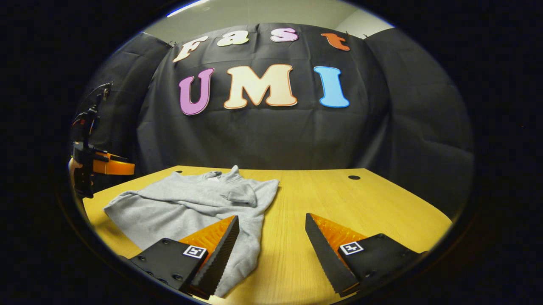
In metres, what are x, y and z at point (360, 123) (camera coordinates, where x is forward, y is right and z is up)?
(0.606, 0.483, 0.205)

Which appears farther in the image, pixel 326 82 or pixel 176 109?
pixel 176 109

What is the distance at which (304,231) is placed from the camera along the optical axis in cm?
21.1

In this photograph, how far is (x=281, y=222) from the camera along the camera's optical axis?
249 millimetres

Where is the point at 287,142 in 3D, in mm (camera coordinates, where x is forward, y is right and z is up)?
(673, 77, 75)

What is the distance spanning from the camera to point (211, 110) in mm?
682

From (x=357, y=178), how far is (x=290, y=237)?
42.8 centimetres

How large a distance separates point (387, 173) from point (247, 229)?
2.930 ft

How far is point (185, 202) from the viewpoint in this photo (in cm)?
28.5

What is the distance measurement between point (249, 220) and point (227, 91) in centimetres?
72.2

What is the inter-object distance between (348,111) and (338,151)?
0.257 meters

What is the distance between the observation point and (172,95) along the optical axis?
678mm

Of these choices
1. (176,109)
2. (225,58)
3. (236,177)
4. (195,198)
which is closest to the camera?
(195,198)

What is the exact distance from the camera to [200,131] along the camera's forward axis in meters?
0.713

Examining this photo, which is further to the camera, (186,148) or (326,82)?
(186,148)

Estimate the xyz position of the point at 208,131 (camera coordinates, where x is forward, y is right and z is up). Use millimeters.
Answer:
(708, -358, 157)

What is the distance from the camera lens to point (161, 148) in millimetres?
767

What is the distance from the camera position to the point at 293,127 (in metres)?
0.655

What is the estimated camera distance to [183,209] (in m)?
0.261

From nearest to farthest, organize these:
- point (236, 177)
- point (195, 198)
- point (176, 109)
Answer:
point (195, 198), point (236, 177), point (176, 109)

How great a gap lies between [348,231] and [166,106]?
114.6cm

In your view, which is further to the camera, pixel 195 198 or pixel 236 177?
pixel 236 177

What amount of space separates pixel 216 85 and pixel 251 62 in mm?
257
